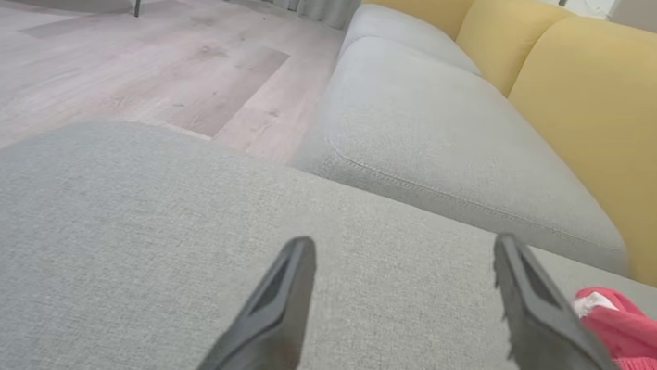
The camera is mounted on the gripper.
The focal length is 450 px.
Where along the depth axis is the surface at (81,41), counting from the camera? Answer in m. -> Roughly 1.659 metres from the viewpoint.
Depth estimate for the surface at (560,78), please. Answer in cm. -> Roughly 121.9 centimetres from the viewpoint.
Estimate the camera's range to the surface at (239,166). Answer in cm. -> Approximately 45.3 centimetres.
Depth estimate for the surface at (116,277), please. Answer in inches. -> It's roughly 11.0 inches from the lens.
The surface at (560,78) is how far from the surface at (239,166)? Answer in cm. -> It's about 110.3 centimetres.
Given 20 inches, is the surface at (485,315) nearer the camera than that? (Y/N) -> Y.
